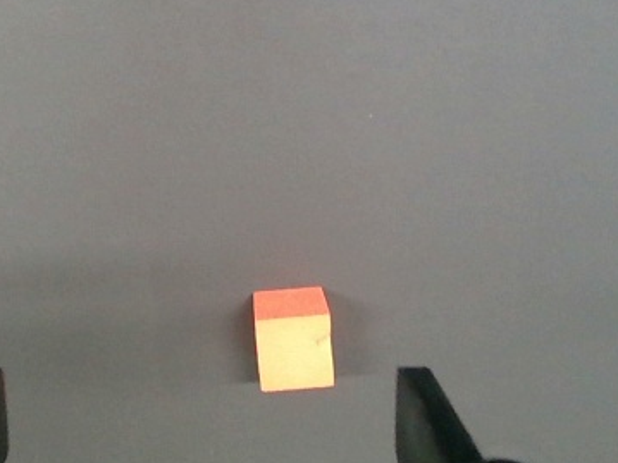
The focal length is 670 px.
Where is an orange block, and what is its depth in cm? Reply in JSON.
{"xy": [290, 315], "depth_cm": 54.1}
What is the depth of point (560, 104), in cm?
56.0
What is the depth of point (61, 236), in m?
0.583
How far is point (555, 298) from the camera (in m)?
0.589
